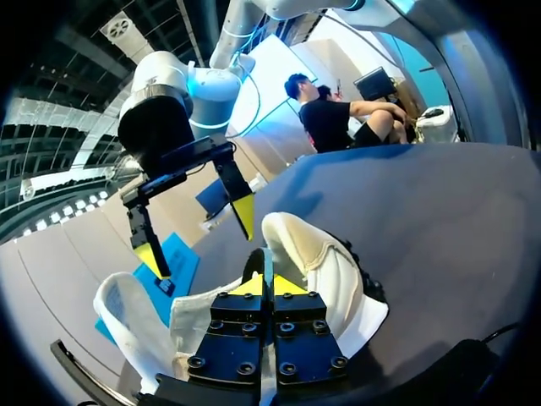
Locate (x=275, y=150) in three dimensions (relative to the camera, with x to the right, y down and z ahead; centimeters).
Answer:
(7.9, -63.8, 196.6)

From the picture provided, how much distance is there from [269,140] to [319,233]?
6.514ft

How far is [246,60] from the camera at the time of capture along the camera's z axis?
1.593ft

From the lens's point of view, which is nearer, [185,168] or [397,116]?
[185,168]

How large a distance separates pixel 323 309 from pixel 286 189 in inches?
21.99

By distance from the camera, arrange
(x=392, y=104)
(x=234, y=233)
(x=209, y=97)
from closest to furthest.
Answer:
(x=209, y=97) → (x=234, y=233) → (x=392, y=104)

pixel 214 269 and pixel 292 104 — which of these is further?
pixel 292 104

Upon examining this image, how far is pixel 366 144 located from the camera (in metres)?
0.923

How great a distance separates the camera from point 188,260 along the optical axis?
21.12 inches

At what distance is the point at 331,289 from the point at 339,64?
286.0 cm

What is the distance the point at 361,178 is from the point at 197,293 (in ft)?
1.521

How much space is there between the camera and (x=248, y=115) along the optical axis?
1.769 meters

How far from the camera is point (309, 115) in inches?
42.86

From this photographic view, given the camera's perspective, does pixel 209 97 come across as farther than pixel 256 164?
No

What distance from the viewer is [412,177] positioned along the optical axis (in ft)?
0.699

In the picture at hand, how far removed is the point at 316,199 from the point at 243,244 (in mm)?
217

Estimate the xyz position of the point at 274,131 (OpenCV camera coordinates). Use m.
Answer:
(0.060, -0.856, 1.902)

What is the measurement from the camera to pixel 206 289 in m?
0.370

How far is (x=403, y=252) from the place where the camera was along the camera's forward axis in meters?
0.144

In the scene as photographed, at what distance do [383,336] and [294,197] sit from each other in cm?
42.9

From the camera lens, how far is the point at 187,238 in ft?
7.897

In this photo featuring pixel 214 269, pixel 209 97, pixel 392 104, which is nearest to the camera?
pixel 209 97

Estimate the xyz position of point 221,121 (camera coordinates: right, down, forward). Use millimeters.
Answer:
(-92, -167, 312)
